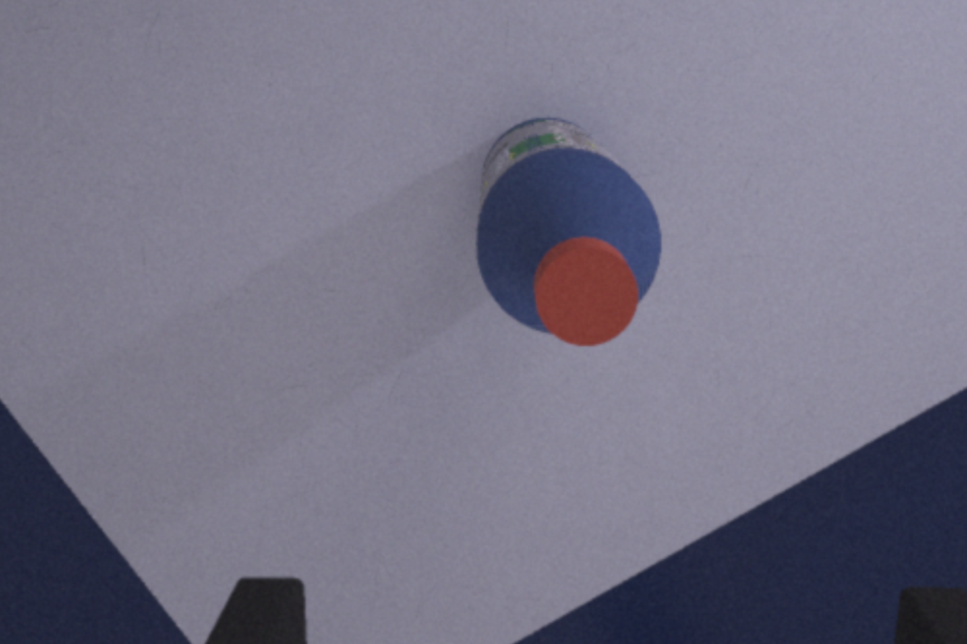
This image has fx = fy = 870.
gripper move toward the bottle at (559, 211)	Left 0.0 cm, up 1.9 cm and forward 17.1 cm
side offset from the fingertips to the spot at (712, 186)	Right 8.5 cm
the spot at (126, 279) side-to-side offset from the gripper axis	Left 22.1 cm
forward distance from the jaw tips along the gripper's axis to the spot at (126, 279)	32.8 cm
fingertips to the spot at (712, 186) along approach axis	34.3 cm
